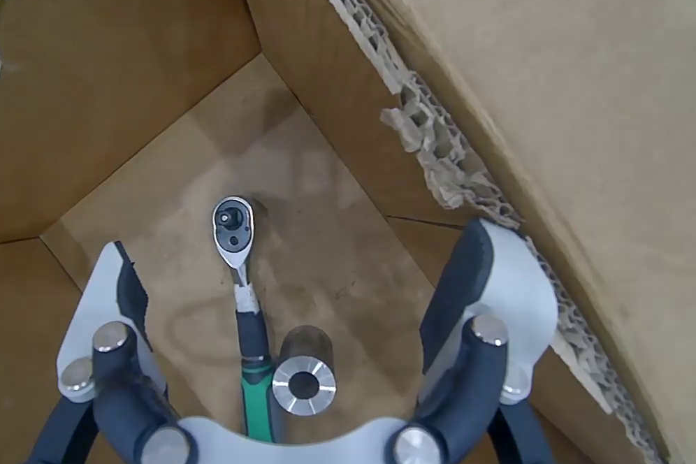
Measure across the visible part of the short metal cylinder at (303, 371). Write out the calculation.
Physical span: about 3.5 cm
Edges: (275, 371), (333, 371)
Span in the image = 333 - 275 = 58 px
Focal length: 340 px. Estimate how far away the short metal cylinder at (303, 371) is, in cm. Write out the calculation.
Depth = focal length * physical span / span in the image = 340 * 3.5 / 58 = 20.5 cm
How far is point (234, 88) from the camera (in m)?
0.231
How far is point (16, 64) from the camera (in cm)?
10.8
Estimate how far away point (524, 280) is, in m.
0.081
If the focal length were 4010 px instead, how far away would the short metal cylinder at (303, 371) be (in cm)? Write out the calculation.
Depth = focal length * physical span / span in the image = 4010 * 3.5 / 58 = 242.0 cm
